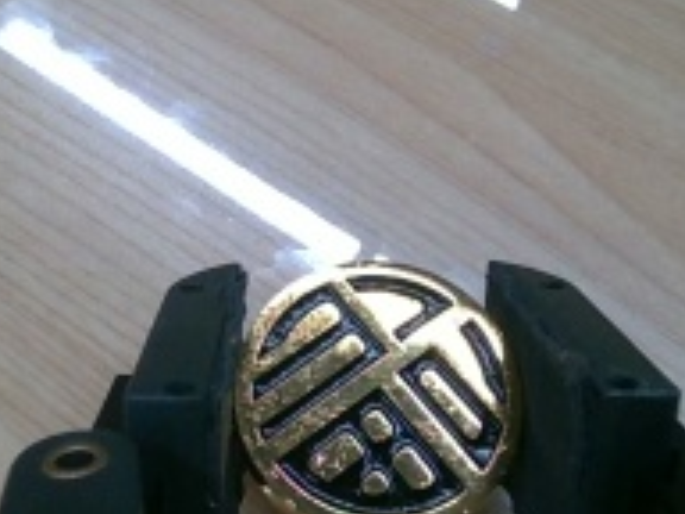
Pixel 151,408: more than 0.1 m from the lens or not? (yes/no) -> no
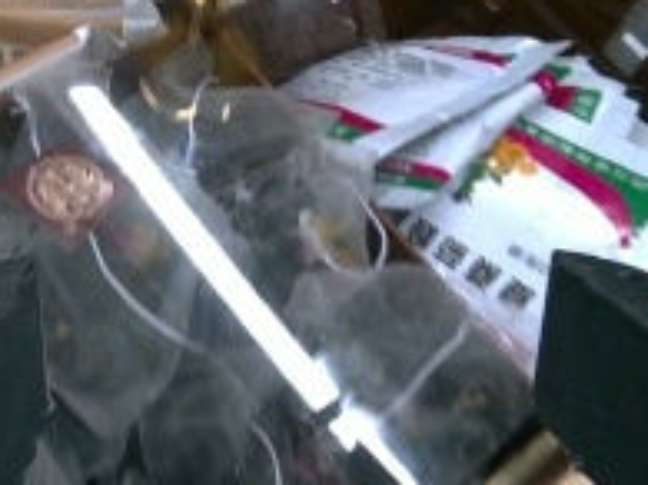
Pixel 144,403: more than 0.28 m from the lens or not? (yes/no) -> no
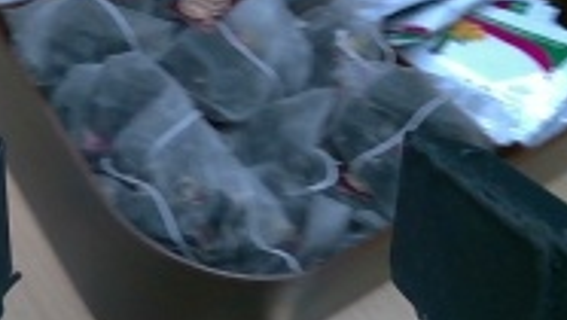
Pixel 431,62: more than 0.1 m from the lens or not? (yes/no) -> yes
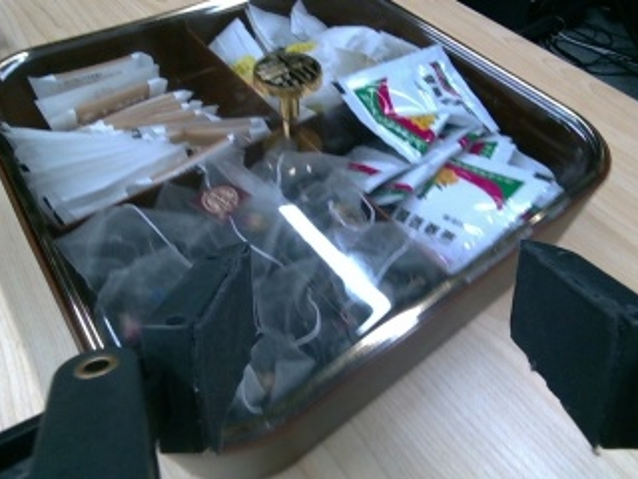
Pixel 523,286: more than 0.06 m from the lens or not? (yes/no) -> yes
